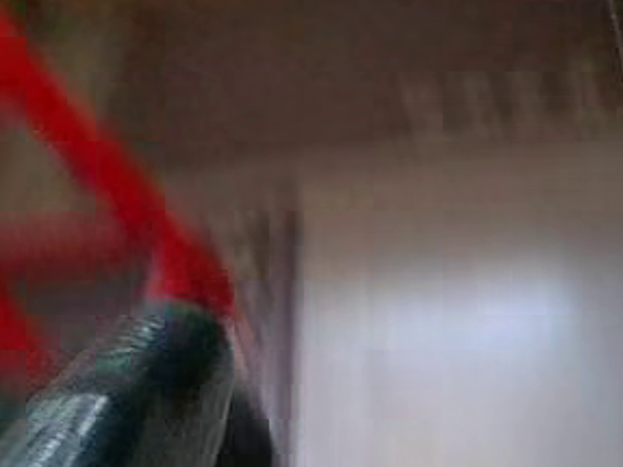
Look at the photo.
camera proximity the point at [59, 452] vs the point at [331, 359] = the point at [59, 452]
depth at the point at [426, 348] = 938 mm
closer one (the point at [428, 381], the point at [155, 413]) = the point at [155, 413]
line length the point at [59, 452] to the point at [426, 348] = 886 mm
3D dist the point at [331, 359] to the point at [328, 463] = 129 mm
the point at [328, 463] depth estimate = 886 mm
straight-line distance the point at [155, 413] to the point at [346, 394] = 873 mm
